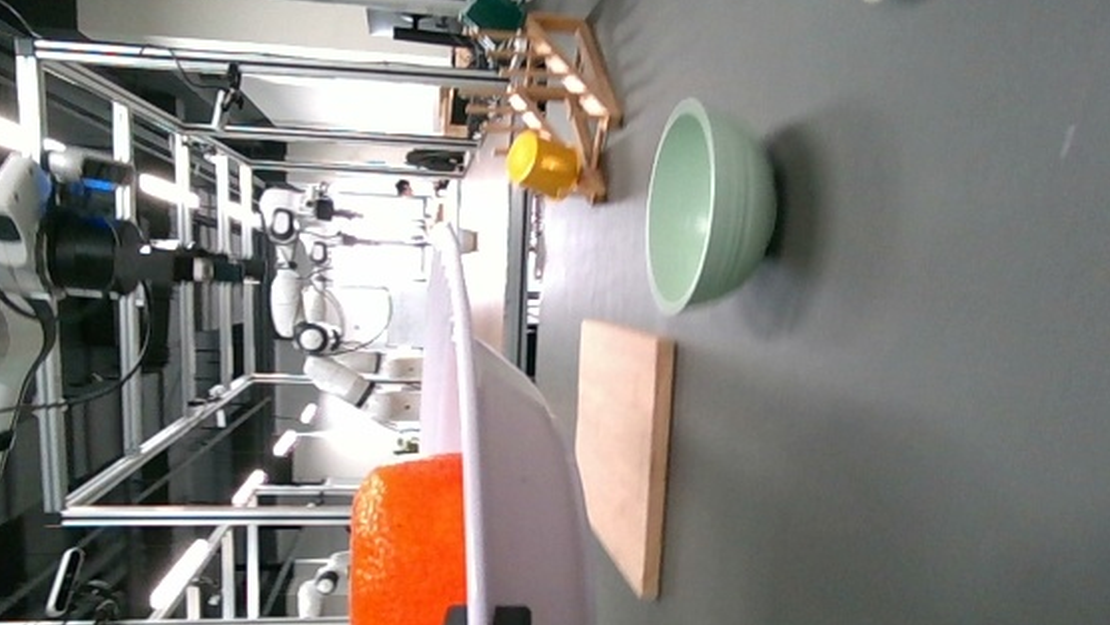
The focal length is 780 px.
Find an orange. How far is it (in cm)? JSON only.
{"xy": [410, 506], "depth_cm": 20.0}
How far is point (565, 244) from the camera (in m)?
1.201
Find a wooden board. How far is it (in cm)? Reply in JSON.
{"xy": [627, 366], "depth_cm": 77.2}
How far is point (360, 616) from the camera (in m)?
0.204
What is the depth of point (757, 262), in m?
0.484
